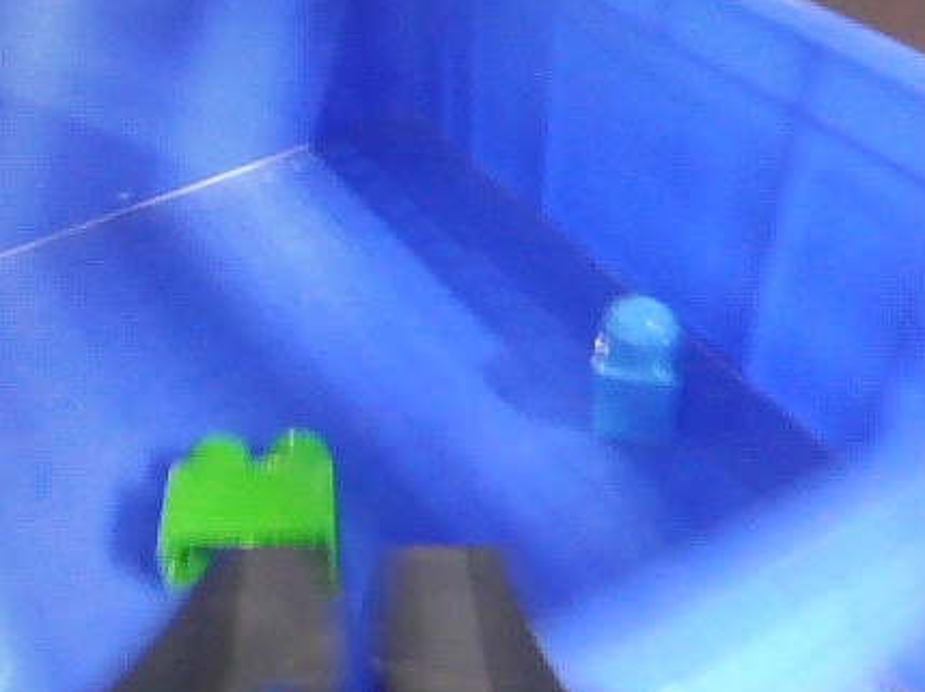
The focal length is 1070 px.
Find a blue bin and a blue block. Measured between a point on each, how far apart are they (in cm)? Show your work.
Blue bin: at (880, 123), depth: about 34.6 cm
Blue block: at (634, 367), depth: about 41.5 cm
Gap in the image plane: about 10.1 cm
Depth gap = 41.5 - 34.6 = 6.9 cm
Total distance = sqrt(gap in the image plane^2 + depth gap^2) = sqrt(10.1^2 + 6.9^2) = 12.2 cm
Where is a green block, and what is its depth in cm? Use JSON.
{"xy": [251, 503], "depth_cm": 39.7}
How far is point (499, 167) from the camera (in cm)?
55.8
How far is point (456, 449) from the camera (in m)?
0.444
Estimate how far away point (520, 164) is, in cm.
53.9
